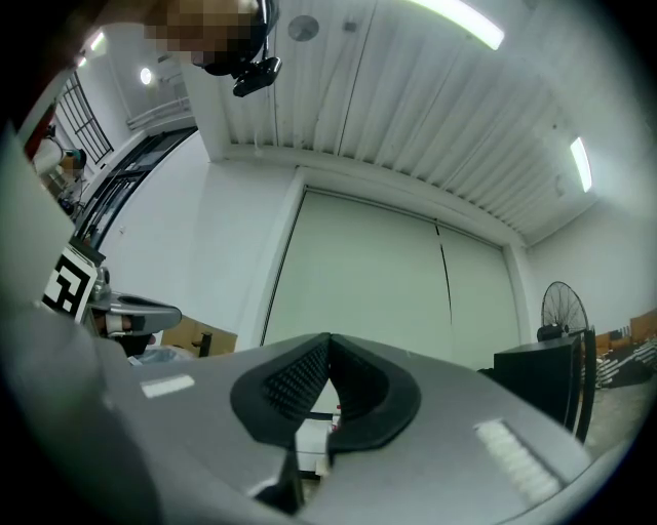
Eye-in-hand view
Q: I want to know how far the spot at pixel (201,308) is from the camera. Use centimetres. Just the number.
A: 83.4
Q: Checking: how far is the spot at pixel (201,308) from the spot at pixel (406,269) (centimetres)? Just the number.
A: 172.8
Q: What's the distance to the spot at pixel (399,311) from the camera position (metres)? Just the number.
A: 1.253
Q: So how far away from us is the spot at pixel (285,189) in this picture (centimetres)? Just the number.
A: 137.1
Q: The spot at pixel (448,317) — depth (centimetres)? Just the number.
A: 129.1
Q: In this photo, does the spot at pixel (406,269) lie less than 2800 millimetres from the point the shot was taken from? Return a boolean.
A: True
